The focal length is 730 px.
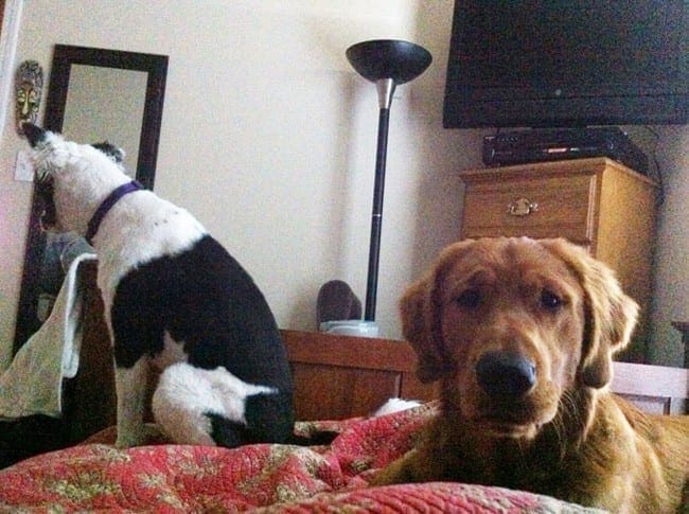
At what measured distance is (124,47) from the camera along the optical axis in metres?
3.14

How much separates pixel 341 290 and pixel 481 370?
1875 mm

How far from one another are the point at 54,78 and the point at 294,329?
1476 mm

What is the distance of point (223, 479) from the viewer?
1401 millimetres

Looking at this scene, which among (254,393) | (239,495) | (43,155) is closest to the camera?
(239,495)

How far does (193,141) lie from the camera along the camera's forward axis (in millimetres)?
3123

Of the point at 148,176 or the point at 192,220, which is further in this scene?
the point at 148,176

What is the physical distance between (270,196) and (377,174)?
0.52 m

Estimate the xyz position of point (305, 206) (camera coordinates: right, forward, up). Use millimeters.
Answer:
(-167, 3125, 219)

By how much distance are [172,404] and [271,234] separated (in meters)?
1.39

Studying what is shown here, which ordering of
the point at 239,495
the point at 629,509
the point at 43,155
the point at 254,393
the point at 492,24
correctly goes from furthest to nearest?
the point at 492,24
the point at 43,155
the point at 254,393
the point at 239,495
the point at 629,509

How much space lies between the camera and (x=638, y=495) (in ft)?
3.77

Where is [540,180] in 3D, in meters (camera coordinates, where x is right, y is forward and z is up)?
(0.69, 2.56, 0.27)

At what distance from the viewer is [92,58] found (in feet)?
10.2

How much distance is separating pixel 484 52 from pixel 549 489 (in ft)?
6.98

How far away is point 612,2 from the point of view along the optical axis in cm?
265

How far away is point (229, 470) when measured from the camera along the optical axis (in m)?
1.43

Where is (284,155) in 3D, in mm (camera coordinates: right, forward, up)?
(-260, 3148, 442)

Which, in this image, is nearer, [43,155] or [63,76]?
[43,155]

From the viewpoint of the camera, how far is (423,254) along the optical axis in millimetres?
3160

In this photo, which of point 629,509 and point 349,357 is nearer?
point 629,509

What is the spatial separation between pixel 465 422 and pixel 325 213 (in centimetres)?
200

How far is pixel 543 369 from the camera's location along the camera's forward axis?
1.05 m
